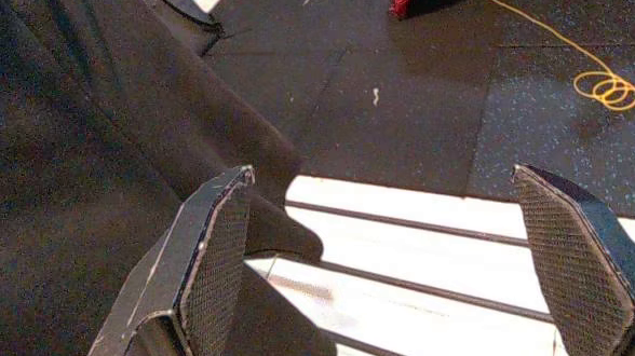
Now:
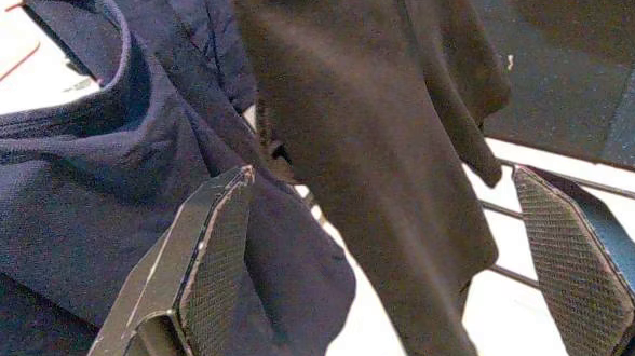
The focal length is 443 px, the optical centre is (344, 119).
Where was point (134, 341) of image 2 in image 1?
on the gripper
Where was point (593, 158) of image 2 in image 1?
[460, 192]
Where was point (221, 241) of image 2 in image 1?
on the gripper
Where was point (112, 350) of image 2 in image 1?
on the gripper
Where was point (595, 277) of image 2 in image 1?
on the gripper
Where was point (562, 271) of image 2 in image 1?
on the gripper
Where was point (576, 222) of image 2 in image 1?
on the gripper
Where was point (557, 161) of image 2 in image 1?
[428, 199]
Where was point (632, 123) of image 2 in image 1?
[492, 149]
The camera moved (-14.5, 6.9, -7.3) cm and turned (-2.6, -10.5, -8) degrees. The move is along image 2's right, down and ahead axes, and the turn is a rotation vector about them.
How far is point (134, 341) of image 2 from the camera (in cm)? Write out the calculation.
Match in image 1: it moves with the camera, so can't triangulate
Depth ≈ 6.5 cm
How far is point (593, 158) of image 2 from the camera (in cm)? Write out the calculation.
Match in image 1: (460, 192)
Lens distortion: small
Without the rotation = (460, 192) rotated by (2.6, 10.5, 8) degrees = (540, 198)
Shift in x = 540 - 593 = -53 px
Pixels from centre = 540 - 344 = 196 px
Depth = (focal length * move right - pixels from centre * move ahead) / shift = (443 * (-14.5) - 196 * (-7.3)) / (-53) = (-6423.5 - (-1430.8)) / (-53) = -4992.7 / (-53) = 94.2 cm
